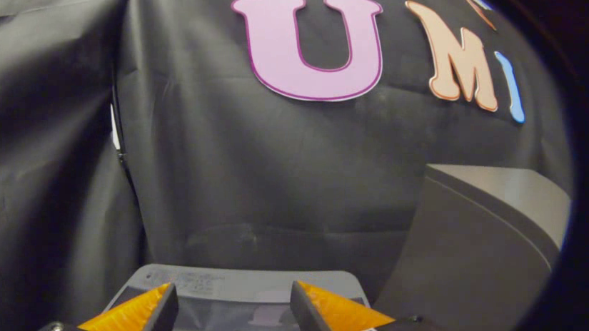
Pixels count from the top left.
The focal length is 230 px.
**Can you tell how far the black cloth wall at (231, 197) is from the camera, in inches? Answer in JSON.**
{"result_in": 12.6}

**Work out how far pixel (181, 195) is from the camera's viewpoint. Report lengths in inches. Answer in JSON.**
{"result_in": 11.9}

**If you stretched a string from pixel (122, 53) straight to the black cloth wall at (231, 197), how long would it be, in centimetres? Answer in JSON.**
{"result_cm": 29.9}

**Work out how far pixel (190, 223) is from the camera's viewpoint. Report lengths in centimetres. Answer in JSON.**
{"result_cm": 31.3}

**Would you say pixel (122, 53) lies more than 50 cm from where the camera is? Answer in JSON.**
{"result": false}

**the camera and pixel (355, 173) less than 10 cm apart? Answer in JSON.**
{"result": false}

